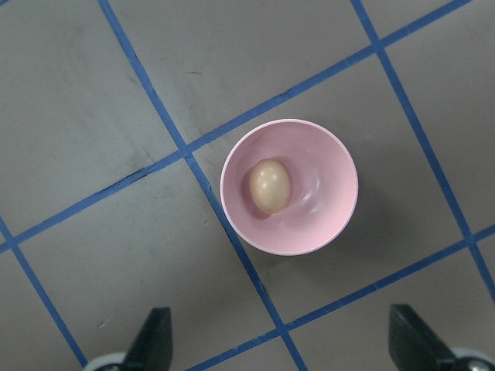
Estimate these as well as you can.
**Which direction along the image's vertical axis must the gripper shift to point at the egg @ (x=269, y=187)? Format: JSON**
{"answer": "up"}

**Quick check: fingertips to the egg @ (x=269, y=187), along the approach axis, how far? Report lengths in centimetres. Format: JSON**
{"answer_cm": 21.3}

